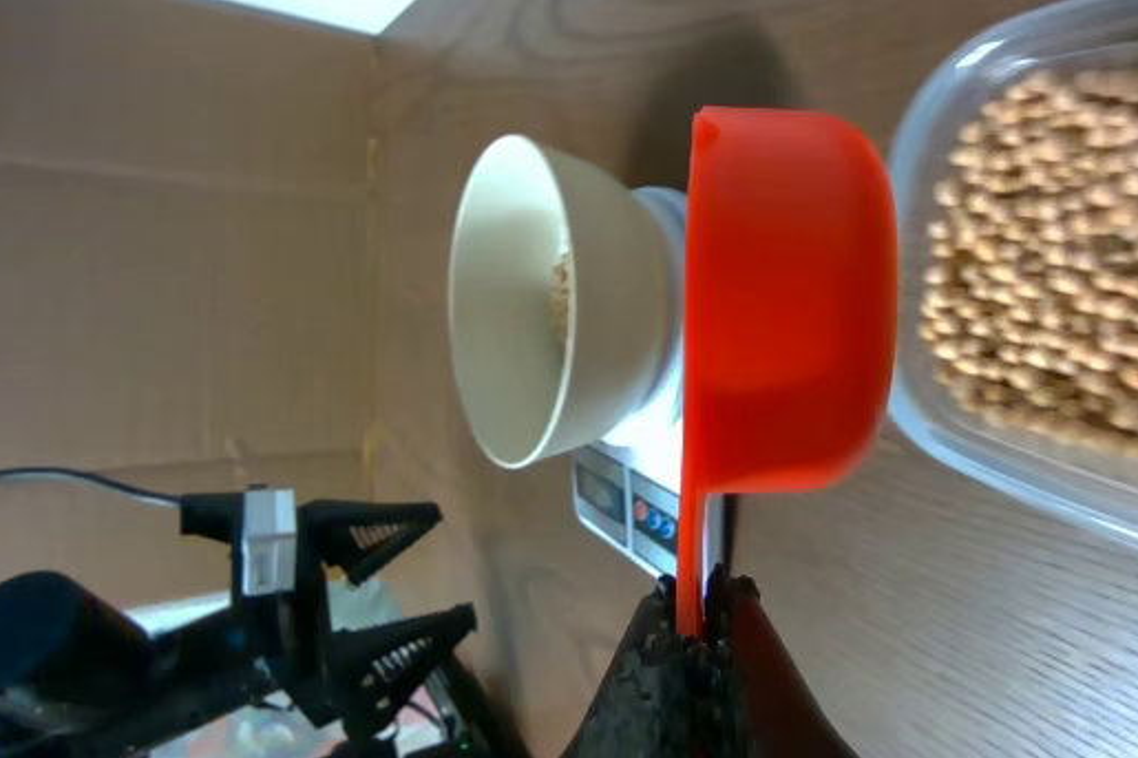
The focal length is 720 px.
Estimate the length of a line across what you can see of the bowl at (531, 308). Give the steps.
Actual size: about 13.8 cm
Edge pixels: (564, 153), (564, 451)
Apparent size = 451 - 153 = 298 px
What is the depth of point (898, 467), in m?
0.293
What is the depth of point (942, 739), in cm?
28.1
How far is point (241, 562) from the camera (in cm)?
35.2
